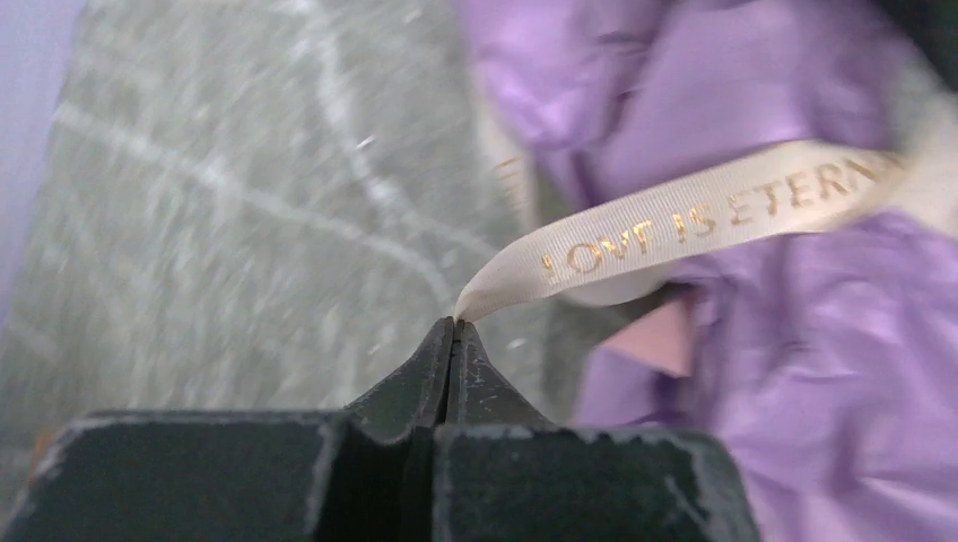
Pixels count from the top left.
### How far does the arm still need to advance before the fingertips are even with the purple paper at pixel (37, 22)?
10.5 inches from the fingertips.

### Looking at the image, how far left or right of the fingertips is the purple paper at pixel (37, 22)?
Best guess: 12.0 inches left.

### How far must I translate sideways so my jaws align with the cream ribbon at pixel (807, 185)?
Just about 3.8 inches right.

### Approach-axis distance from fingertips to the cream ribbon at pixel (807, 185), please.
Looks like 1.0 inches.

